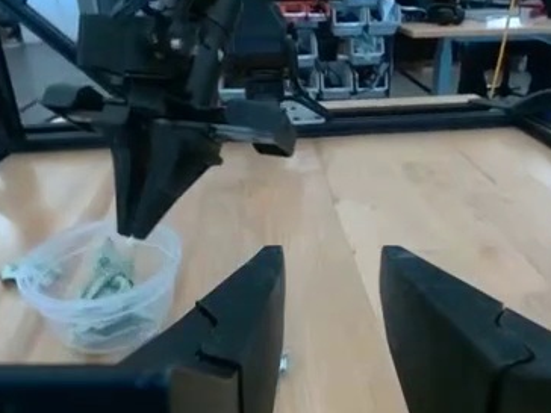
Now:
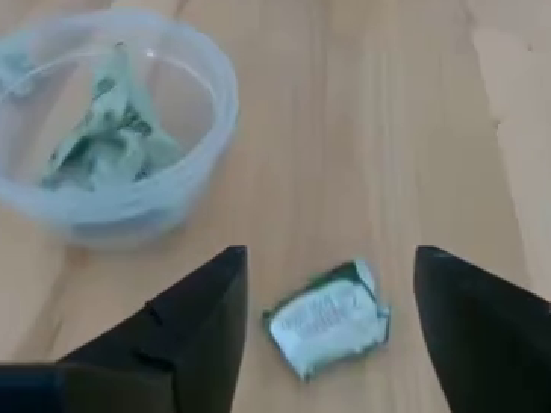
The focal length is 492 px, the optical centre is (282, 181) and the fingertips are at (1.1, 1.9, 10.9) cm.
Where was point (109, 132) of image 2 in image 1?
[109, 283]
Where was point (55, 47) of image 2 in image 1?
[67, 248]
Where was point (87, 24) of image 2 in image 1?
[86, 231]
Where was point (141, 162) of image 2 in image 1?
[130, 288]
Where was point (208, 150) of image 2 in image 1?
[169, 270]
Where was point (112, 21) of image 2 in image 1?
[103, 227]
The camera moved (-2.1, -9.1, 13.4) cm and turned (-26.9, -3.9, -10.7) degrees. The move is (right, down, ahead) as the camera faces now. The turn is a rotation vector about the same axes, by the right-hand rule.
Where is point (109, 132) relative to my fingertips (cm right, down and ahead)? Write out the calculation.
In image 1: (109, 283)
Lens distortion: small
Corrected for the turn = (109, 283) rotated by (26.9, 3.9, 10.7) degrees = (148, 17)
Parallax in y = 17 - 132 = -115 px
Pixels from centre = 17 - 181 = -164 px
Depth = (focal length × move down - pixels from centre × move ahead) / parallax = (492 × (-9.1) - (-164) × 13.4) / (-115) = (-4477.2 - (-2197.6)) / (-115) = -2279.6 / (-115) = 19.8 cm
Right of the camera = (x - centre x) × depth / focal length = (109 - 282) × 19.8 / 492 = -7.0 cm
Down from the camera = (y - centre y) × depth / focal length = (132 - 181) × 19.8 / 492 = -2.0 cm
Offset = (right, down, depth) - fingertips = (-7.0, -2.0, 19.8) - (1.1, 1.9, 10.9) = (-8.1, -3.9, 8.9) cm
Between the fingers? no
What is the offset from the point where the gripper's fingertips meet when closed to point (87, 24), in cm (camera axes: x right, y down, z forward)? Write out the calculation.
In image 1: (86, 231)
Lens distortion: small
Corrected for the turn = (86, 231) rotated by (26.9, 3.9, 10.7) degrees = (126, -44)
Parallax in y = -44 - 24 = -68 px
Pixels from centre = -44 - 181 = -225 px
Depth = (focal length × move down - pixels from centre × move ahead) / parallax = (492 × (-9.1) - (-225) × 13.4) / (-68) = (-4477.2 - (-3015)) / (-68) = -1462.2 / (-68) = 21.5 cm
Right of the camera = (x - centre x) × depth / focal length = (87 - 282) × 21.5 / 492 = -8.5 cm
Down from the camera = (y - centre y) × depth / focal length = (24 - 181) × 21.5 / 492 = -6.9 cm
Offset = (right, down, depth) - fingertips = (-8.5, -6.9, 21.5) - (1.1, 1.9, 10.9) = (-9.6, -8.8, 10.6) cm
Between the fingers? no
